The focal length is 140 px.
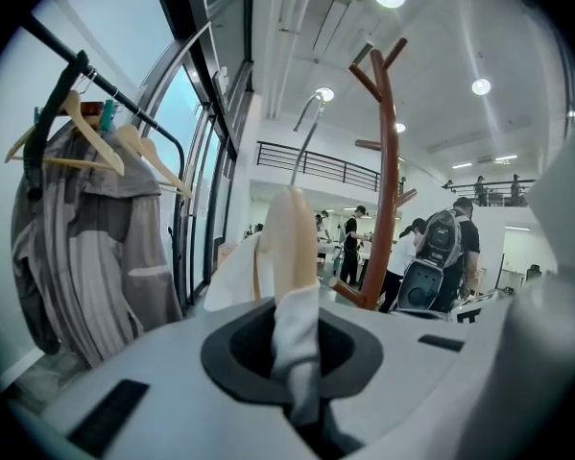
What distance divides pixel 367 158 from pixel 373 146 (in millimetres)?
6186

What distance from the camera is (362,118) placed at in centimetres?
392.6

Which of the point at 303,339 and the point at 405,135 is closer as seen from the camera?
the point at 303,339

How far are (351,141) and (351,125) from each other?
633mm

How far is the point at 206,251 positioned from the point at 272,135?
4.00 m

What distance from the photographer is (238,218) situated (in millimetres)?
3205

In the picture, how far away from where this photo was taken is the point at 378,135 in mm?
4413

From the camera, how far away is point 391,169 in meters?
0.20

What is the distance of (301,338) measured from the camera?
68 mm

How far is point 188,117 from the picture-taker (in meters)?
0.95

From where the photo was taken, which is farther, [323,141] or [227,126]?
[323,141]

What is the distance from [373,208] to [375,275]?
19.670 ft

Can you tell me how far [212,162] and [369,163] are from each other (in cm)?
561.6

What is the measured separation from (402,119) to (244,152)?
5.28 meters

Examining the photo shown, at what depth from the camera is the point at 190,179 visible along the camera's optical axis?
47.55 inches

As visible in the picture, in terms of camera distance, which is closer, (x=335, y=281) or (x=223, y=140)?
(x=335, y=281)

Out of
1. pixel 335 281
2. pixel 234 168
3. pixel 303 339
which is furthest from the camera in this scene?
pixel 234 168

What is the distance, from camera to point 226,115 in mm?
1578

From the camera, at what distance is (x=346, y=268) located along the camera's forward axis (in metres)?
3.09

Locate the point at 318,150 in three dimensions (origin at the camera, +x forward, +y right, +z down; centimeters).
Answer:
(454.5, 106.1, -274.5)

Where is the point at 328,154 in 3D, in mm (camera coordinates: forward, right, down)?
(4647, 1459, -2674)

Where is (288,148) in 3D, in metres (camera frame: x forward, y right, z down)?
(4.297, 0.033, -2.641)

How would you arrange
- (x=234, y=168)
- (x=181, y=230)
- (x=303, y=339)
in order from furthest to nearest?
(x=234, y=168), (x=181, y=230), (x=303, y=339)
